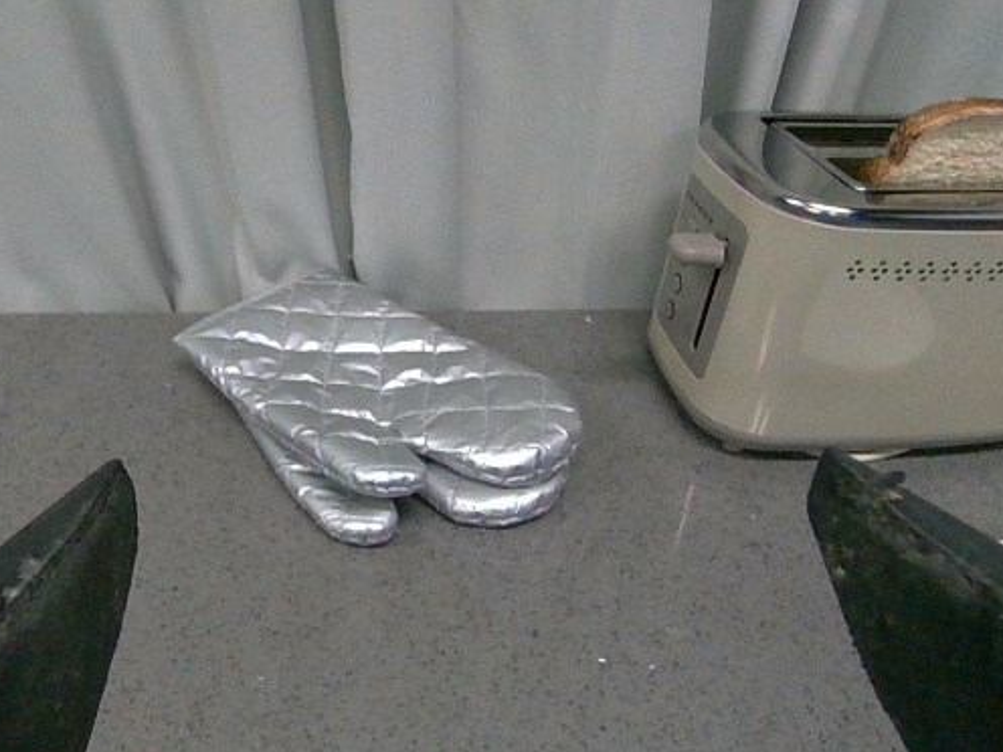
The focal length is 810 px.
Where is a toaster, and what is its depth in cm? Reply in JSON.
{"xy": [836, 310], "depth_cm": 46.1}
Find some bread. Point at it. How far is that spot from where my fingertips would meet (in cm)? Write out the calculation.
Where the fingertips would meet: pixel (469, 477), depth ~ 10.2 cm
Bread: pixel (975, 142), depth ~ 45.3 cm
Ahead = object depth - fingertip depth = 45.3 - 10.2 = 35.1 cm
Right of the fingertips ~ 32.3 cm
Down from the fingertips ~ -12.6 cm
Straight-line distance = sqrt(ahead**2 + right**2 + down**2) = sqrt(35.1**2 + 32.3**2 + (-12.6)**2) = 49.3 cm
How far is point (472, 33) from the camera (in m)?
0.571
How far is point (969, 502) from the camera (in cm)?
50.5
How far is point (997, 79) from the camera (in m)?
0.599
